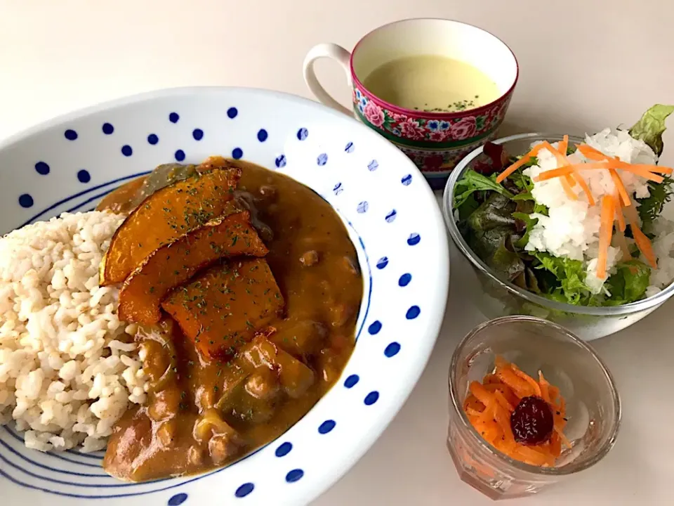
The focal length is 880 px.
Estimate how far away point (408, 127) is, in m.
0.425
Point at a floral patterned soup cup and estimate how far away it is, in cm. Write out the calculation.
Pixel: (413, 124)
Edge pixels: (306, 59), (506, 109)
Apparent span = √((506 − 306)² + (109 − 59)²) = 206 px
Physical span ≈ 10.6 cm
Depth = focal length × physical span ÷ apparent span = 880 × 10.6 ÷ 206 = 45.3 cm
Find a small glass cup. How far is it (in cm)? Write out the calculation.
Pixel: (557, 371)
Edge pixels: (493, 497), (562, 327)
Apparent span = √((562 − 493)² + (497 − 327)²) = 183 px
Physical span ≈ 7.5 cm
Depth = focal length × physical span ÷ apparent span = 880 × 7.5 ÷ 183 = 36.1 cm
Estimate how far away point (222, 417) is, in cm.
36.8
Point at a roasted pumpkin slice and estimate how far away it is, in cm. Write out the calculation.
Pixel: (186, 263)
Edge pixels: (119, 306), (249, 222)
Apparent span = √((249 − 119)² + (306 − 222)²) = 155 px
Physical span ≈ 7.0 cm
Depth = focal length × physical span ÷ apparent span = 880 × 7.0 ÷ 155 = 39.7 cm
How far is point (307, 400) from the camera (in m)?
0.368
